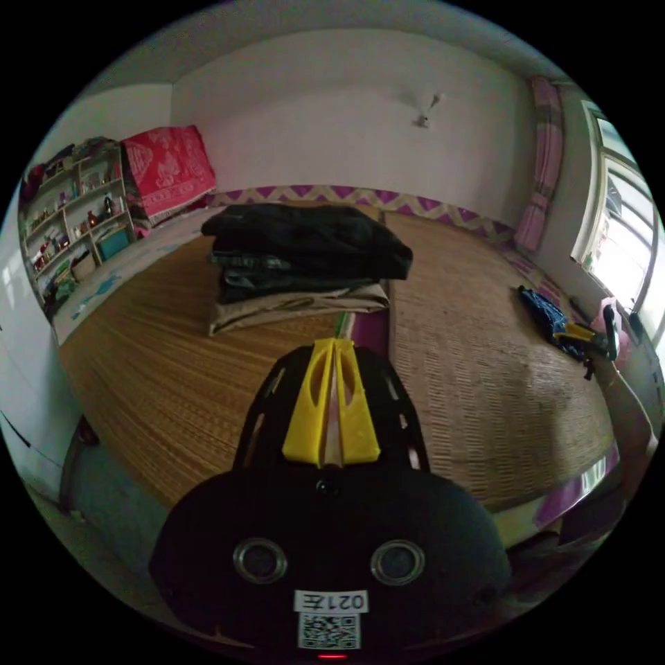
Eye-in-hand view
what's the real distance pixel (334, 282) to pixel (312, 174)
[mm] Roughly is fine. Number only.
2189
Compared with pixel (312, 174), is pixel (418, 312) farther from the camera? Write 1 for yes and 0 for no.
0
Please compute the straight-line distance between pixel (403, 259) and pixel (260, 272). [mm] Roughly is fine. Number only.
351
